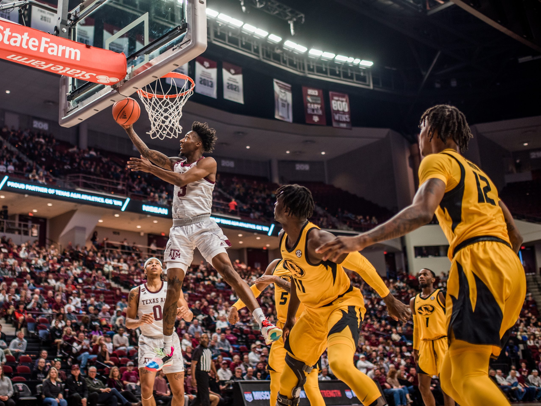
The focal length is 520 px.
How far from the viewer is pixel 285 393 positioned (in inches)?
194

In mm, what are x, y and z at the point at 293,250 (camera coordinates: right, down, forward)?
(214, 442, 4781)

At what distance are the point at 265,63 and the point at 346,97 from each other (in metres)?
6.10

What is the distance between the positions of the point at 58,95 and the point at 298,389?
27068mm

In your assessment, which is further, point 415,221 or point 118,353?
point 118,353

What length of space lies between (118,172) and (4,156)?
6096mm

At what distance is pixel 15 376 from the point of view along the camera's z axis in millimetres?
10490

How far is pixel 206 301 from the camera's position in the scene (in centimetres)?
1910

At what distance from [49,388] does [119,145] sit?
2567 cm

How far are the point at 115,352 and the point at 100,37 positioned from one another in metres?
8.15

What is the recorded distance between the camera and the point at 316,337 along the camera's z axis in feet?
16.6

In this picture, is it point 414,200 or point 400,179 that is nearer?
point 414,200

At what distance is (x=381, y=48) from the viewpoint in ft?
116

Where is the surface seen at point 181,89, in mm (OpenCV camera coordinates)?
(-1366, -1744, 7990)

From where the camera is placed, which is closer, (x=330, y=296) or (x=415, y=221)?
(x=415, y=221)

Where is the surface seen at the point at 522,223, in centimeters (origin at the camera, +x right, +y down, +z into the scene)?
(1564, 125, 3217)

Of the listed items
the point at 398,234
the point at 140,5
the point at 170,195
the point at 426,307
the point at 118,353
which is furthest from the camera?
the point at 170,195

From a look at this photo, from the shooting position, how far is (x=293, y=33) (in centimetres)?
3198

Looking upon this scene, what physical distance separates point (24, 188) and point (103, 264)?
17.1ft

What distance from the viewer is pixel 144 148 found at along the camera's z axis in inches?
243

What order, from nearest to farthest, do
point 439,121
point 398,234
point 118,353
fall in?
1. point 398,234
2. point 439,121
3. point 118,353

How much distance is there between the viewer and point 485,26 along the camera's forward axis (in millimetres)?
28504

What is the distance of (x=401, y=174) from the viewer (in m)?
36.8
